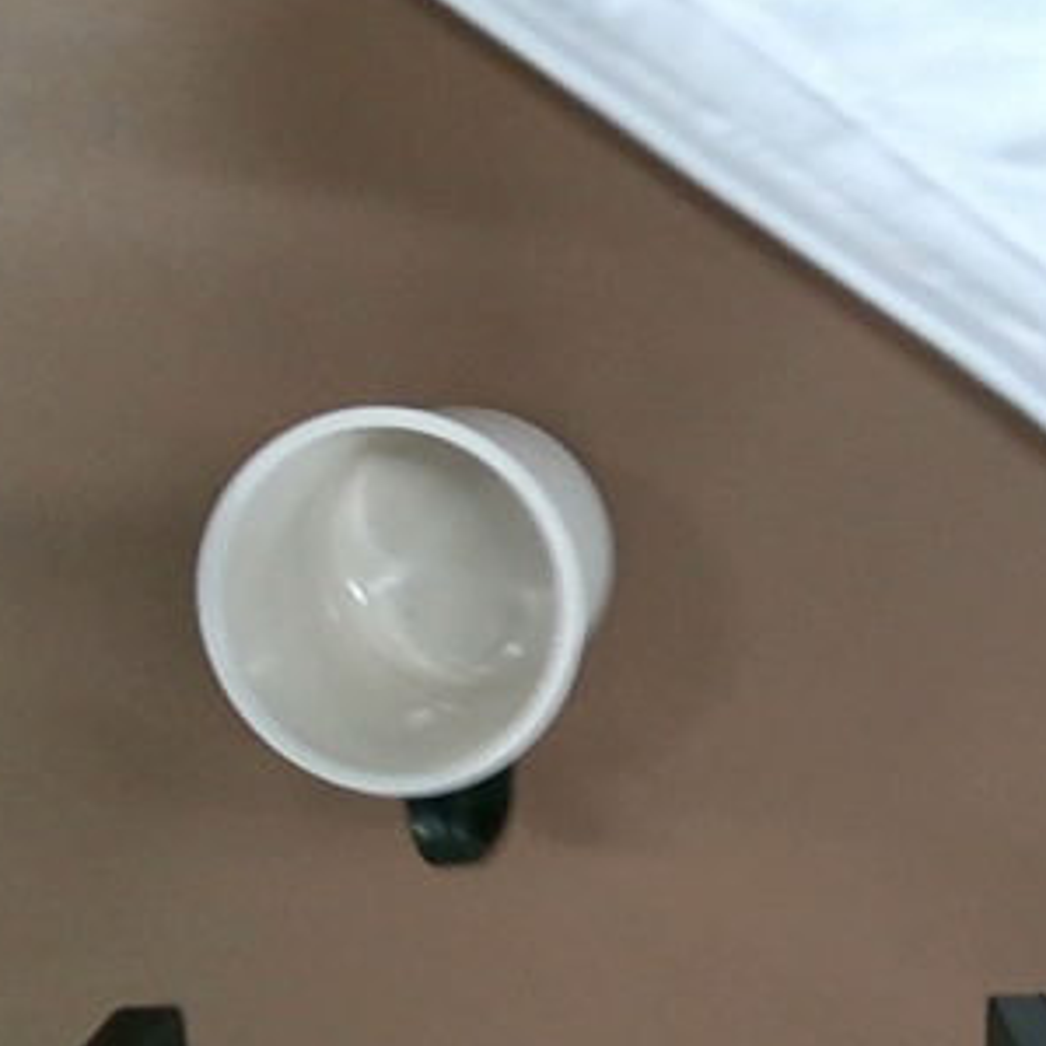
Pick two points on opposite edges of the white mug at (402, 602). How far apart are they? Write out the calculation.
Actual size ≈ 9.4 cm
Edges: (215, 509), (568, 685)
Size in the image = √((568 - 215)² + (685 - 509)²) = 394 px
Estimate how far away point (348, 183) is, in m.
0.384
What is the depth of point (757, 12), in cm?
36.7
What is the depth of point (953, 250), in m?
0.373
